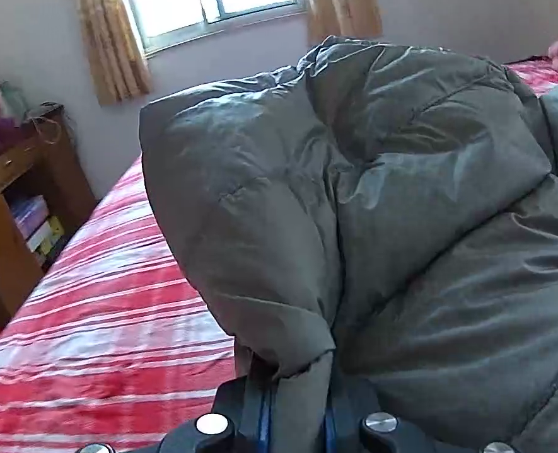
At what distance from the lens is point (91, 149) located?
221.3 cm

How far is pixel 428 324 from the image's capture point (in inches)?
4.38

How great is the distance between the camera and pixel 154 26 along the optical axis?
199.0 cm

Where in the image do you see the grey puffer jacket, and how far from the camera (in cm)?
(413,204), 12.7 cm

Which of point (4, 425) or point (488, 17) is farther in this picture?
point (488, 17)

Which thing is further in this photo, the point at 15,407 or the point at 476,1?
the point at 476,1

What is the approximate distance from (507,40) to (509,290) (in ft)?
8.108

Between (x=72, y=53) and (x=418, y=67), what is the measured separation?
2.394 m

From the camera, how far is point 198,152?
131 mm

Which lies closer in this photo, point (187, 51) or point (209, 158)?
point (209, 158)

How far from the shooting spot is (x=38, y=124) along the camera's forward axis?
70.26 inches

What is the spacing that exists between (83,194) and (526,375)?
8.169 ft

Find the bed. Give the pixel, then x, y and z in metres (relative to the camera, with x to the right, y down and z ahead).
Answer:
(111,317), at (-0.198, 0.105, 0.419)

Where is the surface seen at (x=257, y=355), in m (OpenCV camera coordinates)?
(-0.006, 0.035, 0.101)

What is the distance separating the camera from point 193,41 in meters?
1.983

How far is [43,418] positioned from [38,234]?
5.831ft

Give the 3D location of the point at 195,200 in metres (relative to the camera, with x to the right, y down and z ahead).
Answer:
(-0.027, -0.009, 0.123)

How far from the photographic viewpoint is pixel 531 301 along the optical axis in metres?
0.103

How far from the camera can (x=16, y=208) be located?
163.7 cm
